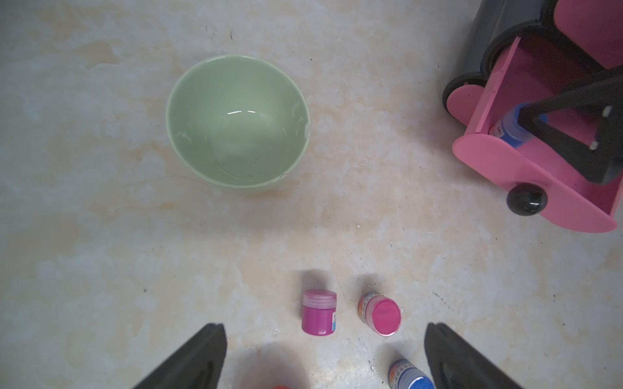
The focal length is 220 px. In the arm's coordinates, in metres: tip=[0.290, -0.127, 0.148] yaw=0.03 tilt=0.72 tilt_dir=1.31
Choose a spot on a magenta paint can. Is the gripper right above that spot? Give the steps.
Magenta paint can: pixel (319, 299)
Spot straight below the gripper: (285, 284)
Offset right in the picture ≈ 0.028 m
Offset up in the picture ≈ -0.010 m
Picture right, in the arm's axes = (cos(yaw), sin(yaw)) = (cos(0.03), sin(0.03)) = (1.000, 0.030)
Picture up, in the arm's axes = (-sin(yaw), cos(yaw)) = (-0.030, 1.000)
Move = offset right × picture right + offset up × picture up = 0.028 × (1.000, 0.030) + (-0.010) × (-0.030, 1.000) = (0.028, -0.009) m
Target = tip + move = (0.290, -0.127) + (0.028, -0.009) = (0.318, -0.136) m
Distance to move = √(0.028² + (-0.009)²) = 0.029 m
Lined up (within 0.02 m)? 0.029 ≥ 0.02, so no
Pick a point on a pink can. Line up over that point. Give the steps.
Pink can: pixel (379, 310)
Spot straight below the gripper: (285, 284)
Offset right in the picture ≈ 0.086 m
Offset up in the picture ≈ -0.022 m
Picture right, in the arm's axes = (cos(yaw), sin(yaw)) = (cos(0.03), sin(0.03)) = (1.000, 0.030)
Picture up, in the arm's axes = (-sin(yaw), cos(yaw)) = (-0.030, 1.000)
Move = offset right × picture right + offset up × picture up = 0.086 × (1.000, 0.030) + (-0.022) × (-0.030, 1.000) = (0.087, -0.019) m
Target = tip + move = (0.290, -0.127) + (0.087, -0.019) = (0.377, -0.146) m
Distance to move = √(0.087² + (-0.019)²) = 0.089 m
Already lined up (within 0.02 m)? 0.089 ≥ 0.02, so no
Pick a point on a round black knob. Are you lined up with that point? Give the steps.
Round black knob: pixel (526, 199)
Spot straight below the gripper: (285, 284)
Offset right in the picture ≈ 0.208 m
Offset up in the picture ≈ 0.073 m
Picture right, in the arm's axes = (cos(yaw), sin(yaw)) = (cos(0.03), sin(0.03)) = (1.000, 0.030)
Picture up, in the arm's axes = (-sin(yaw), cos(yaw)) = (-0.030, 1.000)
Move = offset right × picture right + offset up × picture up = 0.208 × (1.000, 0.030) + 0.073 × (-0.030, 1.000) = (0.206, 0.079) m
Target = tip + move = (0.290, -0.127) + (0.206, 0.079) = (0.496, -0.048) m
Distance to move = √(0.206² + 0.079²) = 0.221 m
Lined up (within 0.02 m)? 0.221 ≥ 0.02, so no
